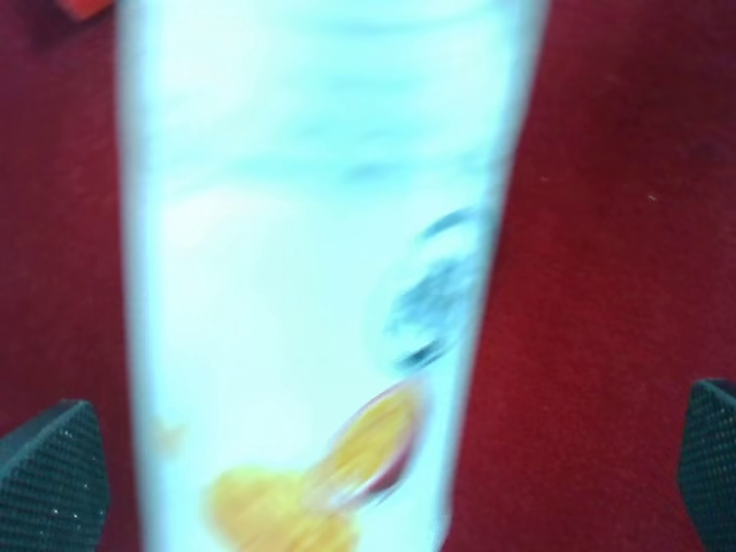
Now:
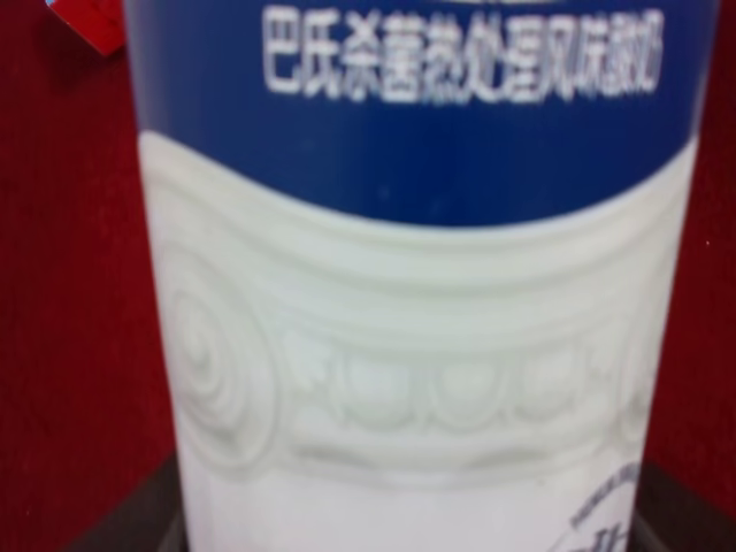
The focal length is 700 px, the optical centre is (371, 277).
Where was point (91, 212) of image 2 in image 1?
[61, 170]
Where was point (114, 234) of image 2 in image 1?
[84, 191]
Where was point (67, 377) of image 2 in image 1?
[39, 330]
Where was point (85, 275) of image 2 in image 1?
[56, 231]
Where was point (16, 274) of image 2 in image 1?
out of view
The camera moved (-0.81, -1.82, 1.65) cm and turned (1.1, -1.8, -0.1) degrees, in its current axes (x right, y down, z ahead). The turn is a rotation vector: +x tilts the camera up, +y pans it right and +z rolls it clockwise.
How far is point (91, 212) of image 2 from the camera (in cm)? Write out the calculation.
Same point in image 1: (61, 170)
Lens distortion: small
Without the rotation = (61, 170) rotated by (-1.1, 1.8, 0.1) degrees = (88, 185)
Parallax in y = 185 − 212 = -27 px
Pixels from centre = 185 − 277 = -92 px
Depth = (focal length × move down − pixels from centre × move ahead) / parallax = (700 × (-1.82) − (-92) × 1.65) / (-27) = (-1274 − (-151.8)) / (-27) = -1122.2 / (-27) = 41.6 cm
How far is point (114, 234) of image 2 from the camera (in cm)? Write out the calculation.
Same point in image 1: (84, 191)
Lens distortion: small
Without the rotation = (84, 191) rotated by (-1.1, 1.8, 0.1) degrees = (110, 205)
Parallax in y = 205 − 234 = -29 px
Pixels from centre = 205 − 277 = -72 px
Depth = (focal length × move down − pixels from centre × move ahead) / parallax = (700 × (-1.82) − (-72) × 1.65) / (-29) = (-1274 − (-118.8)) / (-29) = -1155.2 / (-29) = 39.8 cm
